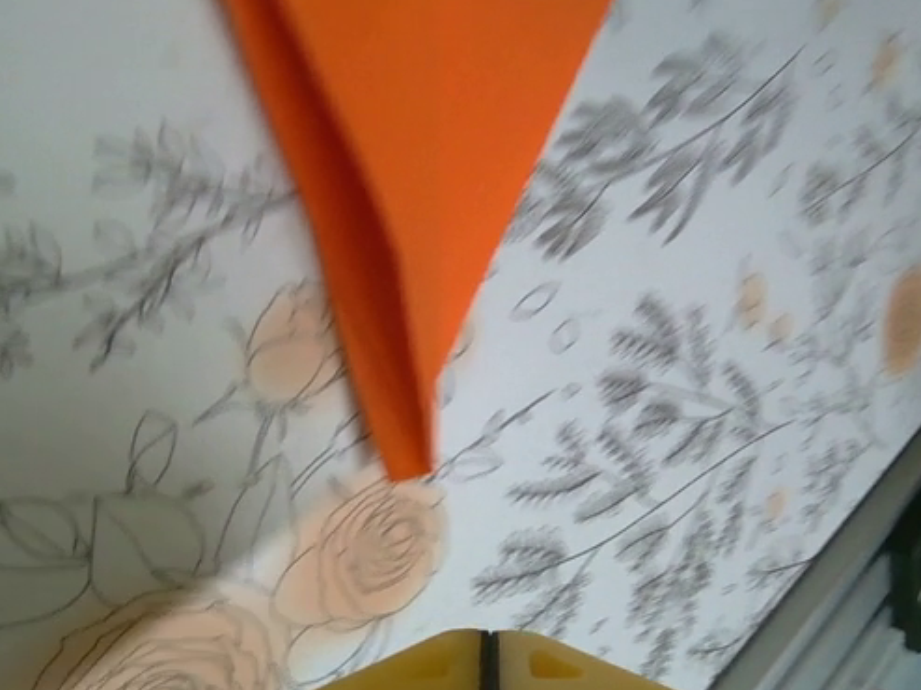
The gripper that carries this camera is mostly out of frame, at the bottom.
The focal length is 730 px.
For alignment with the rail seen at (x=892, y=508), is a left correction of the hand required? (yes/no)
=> No
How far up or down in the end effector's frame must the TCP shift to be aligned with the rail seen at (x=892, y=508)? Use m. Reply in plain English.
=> In the gripper's frame, the vertical correction needed to align with the rail seen at (x=892, y=508) is 0.093 m down.
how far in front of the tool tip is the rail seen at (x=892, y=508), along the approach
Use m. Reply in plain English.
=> Projected onto the approach axis, the distance from the fingertips to the rail seen at (x=892, y=508) comes to 0.171 m.
